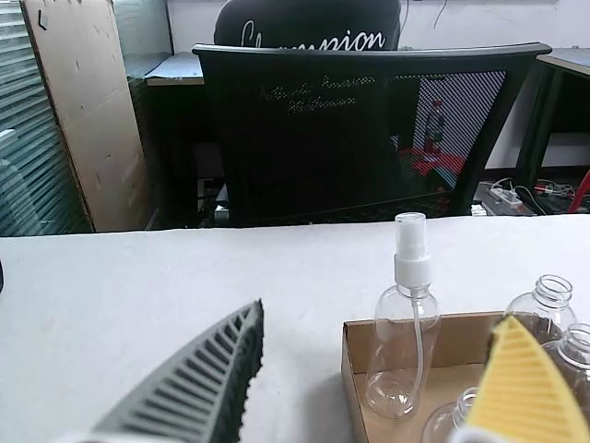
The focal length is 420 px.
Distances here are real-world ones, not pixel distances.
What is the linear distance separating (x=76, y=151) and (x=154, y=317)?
68.9cm

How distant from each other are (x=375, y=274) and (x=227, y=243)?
0.204 meters

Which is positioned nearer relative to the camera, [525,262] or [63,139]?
[525,262]

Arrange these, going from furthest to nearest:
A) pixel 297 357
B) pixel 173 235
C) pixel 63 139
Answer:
pixel 63 139 > pixel 173 235 > pixel 297 357

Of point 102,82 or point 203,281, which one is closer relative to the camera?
point 203,281

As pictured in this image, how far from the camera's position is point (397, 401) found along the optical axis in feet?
1.109

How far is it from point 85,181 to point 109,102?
0.261m

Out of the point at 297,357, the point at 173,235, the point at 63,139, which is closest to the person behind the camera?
the point at 297,357

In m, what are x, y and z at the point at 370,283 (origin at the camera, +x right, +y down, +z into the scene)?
(0.100, 0.082, 0.511)

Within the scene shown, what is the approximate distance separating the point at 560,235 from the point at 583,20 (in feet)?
6.287

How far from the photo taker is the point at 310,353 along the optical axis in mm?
417

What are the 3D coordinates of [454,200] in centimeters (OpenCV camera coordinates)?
(32.3, -2.9, 81.5)

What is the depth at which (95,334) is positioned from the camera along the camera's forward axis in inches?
17.51

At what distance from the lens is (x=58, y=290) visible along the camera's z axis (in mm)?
503

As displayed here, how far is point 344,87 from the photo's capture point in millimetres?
668

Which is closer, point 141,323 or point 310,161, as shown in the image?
point 141,323

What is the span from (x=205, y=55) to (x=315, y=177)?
0.279 metres

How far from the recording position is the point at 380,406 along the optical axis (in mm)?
346

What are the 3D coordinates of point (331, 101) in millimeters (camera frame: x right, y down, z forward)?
(70, -185, 678)

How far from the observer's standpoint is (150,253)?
56.2 cm

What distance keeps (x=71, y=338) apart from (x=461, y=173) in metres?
0.679

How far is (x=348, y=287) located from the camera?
504 millimetres

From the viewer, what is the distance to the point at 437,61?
650mm
